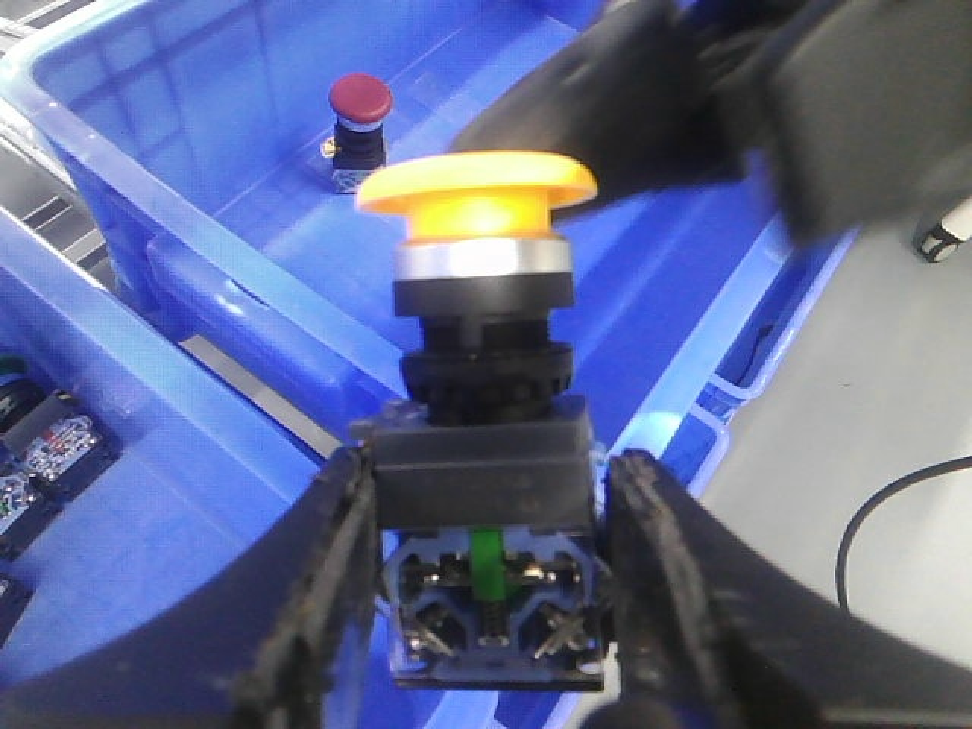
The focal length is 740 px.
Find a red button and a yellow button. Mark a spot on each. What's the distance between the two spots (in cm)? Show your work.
Red button: pixel (359, 97), depth ≈ 45.3 cm
Yellow button: pixel (463, 196), depth ≈ 10.8 cm
Difference across the image ≈ 14.3 cm
Depth difference = 45.3 − 10.8 = 34.5 cm
Straight-line distance = √(difference across the image² + depth difference²) = √(14.3² + 34.5²) = 37.3 cm
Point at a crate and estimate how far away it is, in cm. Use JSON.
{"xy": [184, 114], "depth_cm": 41.6}
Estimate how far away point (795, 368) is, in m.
1.464
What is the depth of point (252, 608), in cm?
7.3
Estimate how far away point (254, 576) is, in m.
0.081
